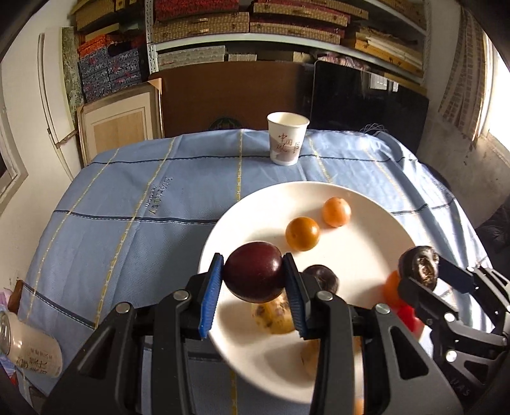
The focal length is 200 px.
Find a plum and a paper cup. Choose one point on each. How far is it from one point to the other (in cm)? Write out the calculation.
Plum: pixel (254, 275), depth ~ 10.5 cm
Paper cup: pixel (287, 127), depth ~ 29.5 cm
Gap in the image plane ~ 18.0 cm
Depth gap = 29.5 - 10.5 = 19.0 cm
Distance = sqrt(gap in the image plane**2 + depth gap**2) = sqrt(18.0**2 + 19.0**2) = 26.2 cm
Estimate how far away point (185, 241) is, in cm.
23.1
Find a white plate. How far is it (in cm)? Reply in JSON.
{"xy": [362, 251], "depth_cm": 21.5}
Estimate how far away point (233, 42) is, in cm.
82.8
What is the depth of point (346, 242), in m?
0.225
